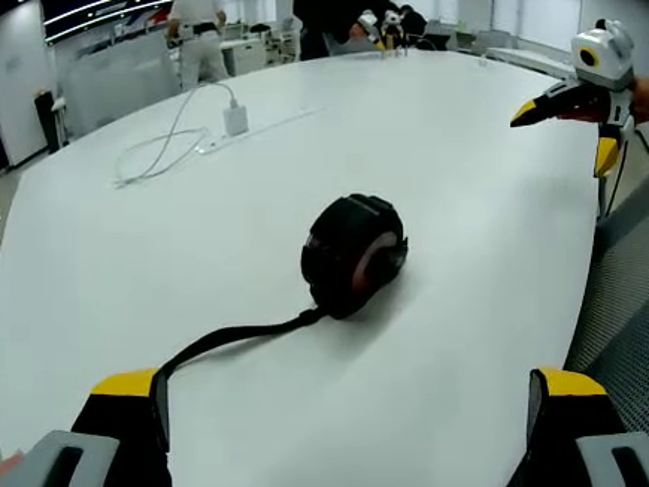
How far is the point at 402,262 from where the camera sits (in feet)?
0.914

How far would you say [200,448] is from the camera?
0.571 ft

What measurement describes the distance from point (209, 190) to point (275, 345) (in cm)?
26.8

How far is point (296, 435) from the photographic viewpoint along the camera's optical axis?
183 mm

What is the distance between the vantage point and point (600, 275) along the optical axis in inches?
10.58

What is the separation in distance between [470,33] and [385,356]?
543.3 cm

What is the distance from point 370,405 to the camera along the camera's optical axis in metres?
0.197

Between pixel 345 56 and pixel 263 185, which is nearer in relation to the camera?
pixel 263 185

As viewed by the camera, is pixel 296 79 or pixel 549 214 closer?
pixel 549 214

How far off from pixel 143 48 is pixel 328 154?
968mm

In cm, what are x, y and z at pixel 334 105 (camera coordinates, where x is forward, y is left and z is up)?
(68.3, -1.9, 31.8)

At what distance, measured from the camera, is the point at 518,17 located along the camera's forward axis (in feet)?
11.326

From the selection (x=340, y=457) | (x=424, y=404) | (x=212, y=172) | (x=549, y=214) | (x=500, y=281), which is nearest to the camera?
(x=340, y=457)

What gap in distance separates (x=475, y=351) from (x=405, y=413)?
0.076 meters

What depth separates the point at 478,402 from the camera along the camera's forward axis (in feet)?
0.611

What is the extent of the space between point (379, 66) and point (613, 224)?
1065 mm

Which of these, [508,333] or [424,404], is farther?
[508,333]

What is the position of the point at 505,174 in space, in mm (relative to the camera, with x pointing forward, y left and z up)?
(419, -274, 105)

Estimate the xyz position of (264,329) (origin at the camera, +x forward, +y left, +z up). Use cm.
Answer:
(23.9, 4.7, -6.7)

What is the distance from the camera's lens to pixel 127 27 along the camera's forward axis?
4.625 m

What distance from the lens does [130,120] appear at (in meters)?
0.784

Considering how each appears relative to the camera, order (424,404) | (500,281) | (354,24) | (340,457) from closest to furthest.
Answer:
(340,457)
(424,404)
(500,281)
(354,24)

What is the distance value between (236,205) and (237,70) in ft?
10.461
